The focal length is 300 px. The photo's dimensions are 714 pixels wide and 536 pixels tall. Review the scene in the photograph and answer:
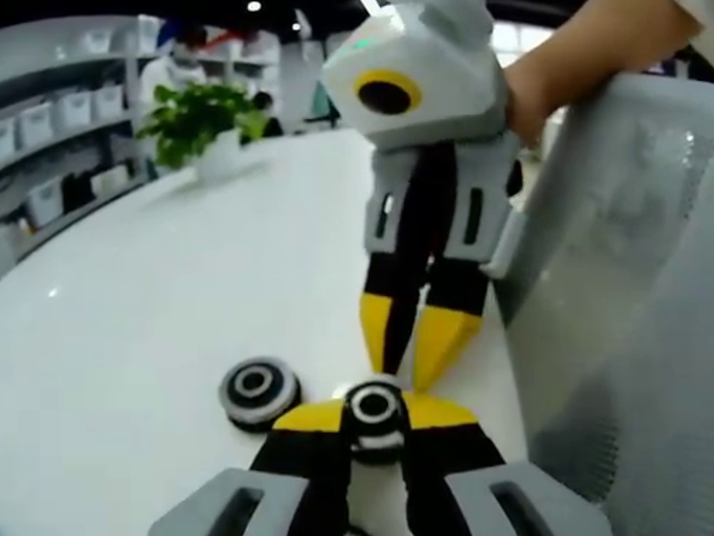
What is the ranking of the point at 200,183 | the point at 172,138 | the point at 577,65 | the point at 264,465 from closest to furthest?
the point at 264,465, the point at 577,65, the point at 172,138, the point at 200,183

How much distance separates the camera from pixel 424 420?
0.090 m

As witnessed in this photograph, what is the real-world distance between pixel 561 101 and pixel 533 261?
12.4 cm

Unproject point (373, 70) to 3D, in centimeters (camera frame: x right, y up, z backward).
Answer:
(0.6, 7.6, -9.8)

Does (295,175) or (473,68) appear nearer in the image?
(473,68)

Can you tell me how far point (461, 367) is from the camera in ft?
0.514

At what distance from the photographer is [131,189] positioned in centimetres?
186.6

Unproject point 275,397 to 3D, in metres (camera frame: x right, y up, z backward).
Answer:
(-0.039, -0.061, -0.130)

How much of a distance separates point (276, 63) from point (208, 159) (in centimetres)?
414.4

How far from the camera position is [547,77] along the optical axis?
0.464ft

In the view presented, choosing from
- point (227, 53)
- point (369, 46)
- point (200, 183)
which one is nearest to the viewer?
point (369, 46)

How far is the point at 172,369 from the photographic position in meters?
0.170

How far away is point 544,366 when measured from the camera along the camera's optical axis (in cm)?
15.7

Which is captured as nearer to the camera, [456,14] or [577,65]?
[456,14]

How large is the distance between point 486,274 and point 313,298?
0.143 m

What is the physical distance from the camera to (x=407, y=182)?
0.151 meters

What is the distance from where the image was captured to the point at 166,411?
0.458 ft

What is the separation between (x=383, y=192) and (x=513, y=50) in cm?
536.7

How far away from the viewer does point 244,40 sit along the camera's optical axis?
9.436 ft

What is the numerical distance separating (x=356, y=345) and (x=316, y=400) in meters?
0.046

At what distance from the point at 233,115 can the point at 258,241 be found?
472mm

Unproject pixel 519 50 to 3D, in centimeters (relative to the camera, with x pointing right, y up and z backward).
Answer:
(259.9, 351.3, -339.8)
